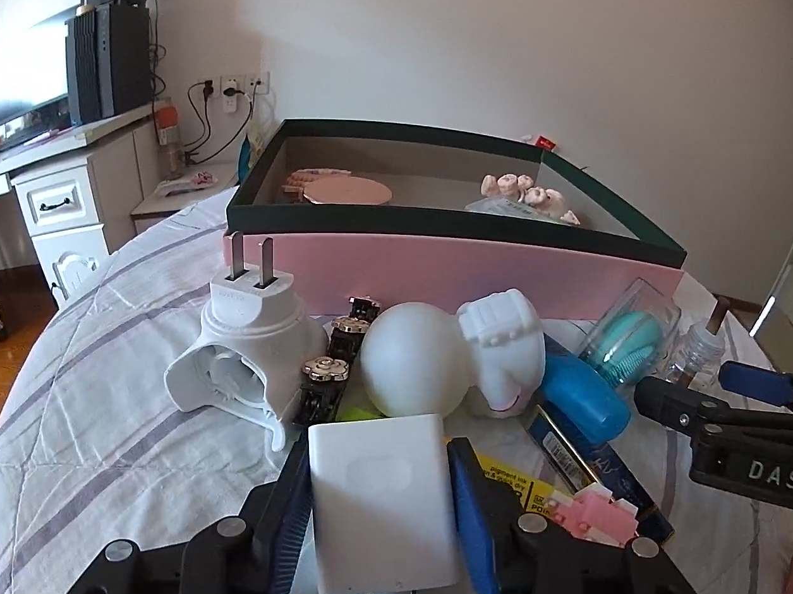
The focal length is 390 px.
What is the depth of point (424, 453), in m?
0.101
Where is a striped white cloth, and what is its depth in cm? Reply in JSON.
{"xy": [93, 459], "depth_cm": 11.6}
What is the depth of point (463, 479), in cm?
9.5
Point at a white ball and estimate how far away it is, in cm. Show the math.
Location: (416, 356)
Edges: (359, 358), (469, 360)
Size in pixels = sqrt((469 - 359)^2 + (360 - 358)^2) = 110 px
Real size: about 3.8 cm
Depth = focal length * real size / size in pixels = 390 * 3.8 / 110 = 13.5 cm
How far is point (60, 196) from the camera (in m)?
0.699
